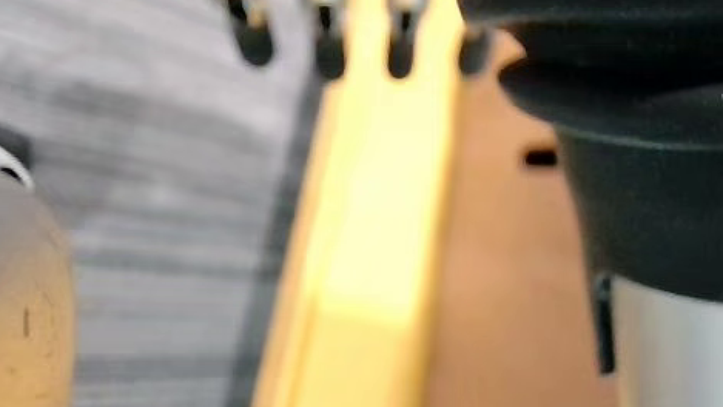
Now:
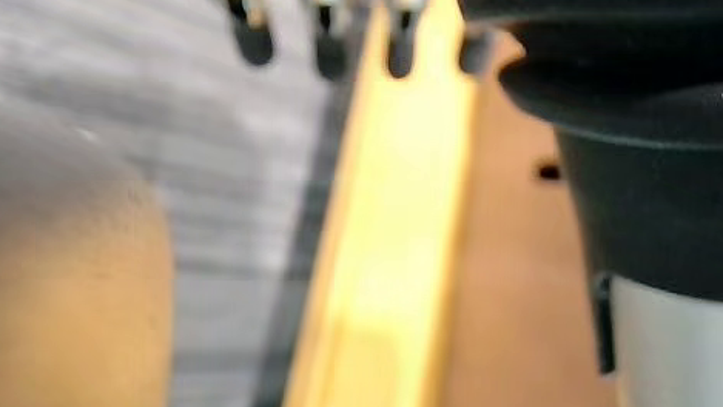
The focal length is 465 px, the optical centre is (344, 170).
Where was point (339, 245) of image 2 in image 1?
[312, 240]
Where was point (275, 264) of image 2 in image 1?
[248, 264]
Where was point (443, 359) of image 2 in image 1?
[425, 363]
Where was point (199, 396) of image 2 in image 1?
[166, 404]
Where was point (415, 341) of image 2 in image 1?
[394, 343]
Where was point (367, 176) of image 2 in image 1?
[342, 166]
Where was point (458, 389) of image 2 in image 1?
[441, 394]
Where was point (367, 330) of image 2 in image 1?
[342, 331]
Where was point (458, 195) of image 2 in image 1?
[441, 187]
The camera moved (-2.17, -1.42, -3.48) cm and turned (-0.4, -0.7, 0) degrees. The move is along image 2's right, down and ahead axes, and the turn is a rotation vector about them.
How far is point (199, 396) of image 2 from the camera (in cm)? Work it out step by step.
Match in image 1: (166, 404)
Lens distortion: small
Corrected for the turn = (166, 404) rotated by (0.4, 0.7, 0) degrees = (173, 399)
Shift in x = 173 - 199 = -26 px
Pixels from centre = 173 - 344 = -171 px
Depth = (focal length × move right - pixels from centre × move ahead) / shift = (465 × (-2.17) - (-171) × (-3.48)) / (-26) = (-1009.05 - 595.08) / (-26) = -1604.13 / (-26) = 61.7 cm
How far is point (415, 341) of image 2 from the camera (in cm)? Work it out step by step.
Match in image 1: (394, 343)
Lens distortion: small
Corrected for the turn = (394, 343) rotated by (0.4, 0.7, 0) degrees = (400, 340)
Shift in x = 400 - 415 = -15 px
Pixels from centre = 400 - 344 = 56 px
Depth = (focal length × move right - pixels from centre × move ahead) / shift = (465 × (-2.17) - 56 × (-3.48)) / (-15) = (-1009.05 - (-194.88)) / (-15) = -814.17 / (-15) = 54.3 cm
